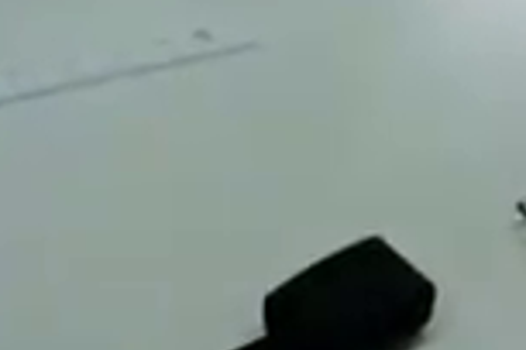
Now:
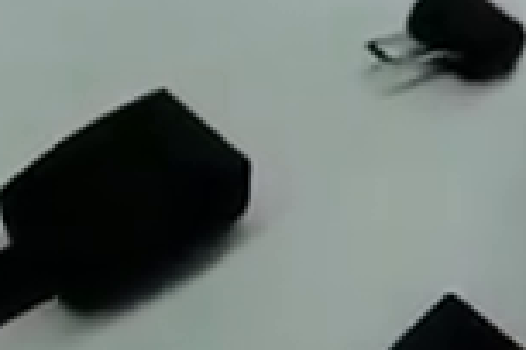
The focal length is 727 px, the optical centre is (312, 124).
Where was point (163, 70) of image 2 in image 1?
[365, 218]
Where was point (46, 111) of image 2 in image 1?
[282, 244]
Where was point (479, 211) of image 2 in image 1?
out of view
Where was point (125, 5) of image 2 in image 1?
[334, 166]
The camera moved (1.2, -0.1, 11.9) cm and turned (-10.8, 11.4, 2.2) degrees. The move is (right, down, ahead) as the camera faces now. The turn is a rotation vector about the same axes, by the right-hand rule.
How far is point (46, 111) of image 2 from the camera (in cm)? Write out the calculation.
In image 1: (282, 244)
Lens distortion: too large to triangulate
Depth by eye ≈ 28.2 cm
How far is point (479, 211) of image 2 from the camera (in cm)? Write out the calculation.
In image 1: out of view, so can't triangulate
Depth by eye ≈ 29.0 cm
